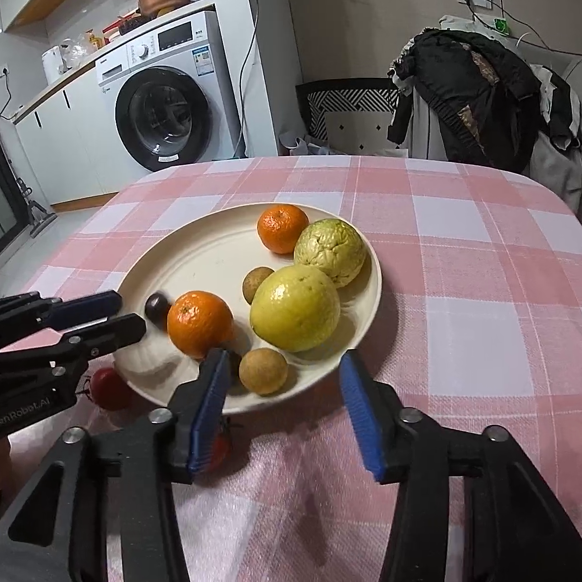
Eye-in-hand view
If someone dragged the cream plate at 211,253 to the small brownish-yellow round fruit at 263,366, would that drag bring the object closer to the camera or farther from it?
Closer.
Going by the image alone, is the small brownish-yellow round fruit at 263,366 on the right or the left of the oval red tomato at 109,391?
Right.
Seen in the photo, is the oval red tomato at 109,391 positioned left or right of the cream plate at 211,253?
Left.
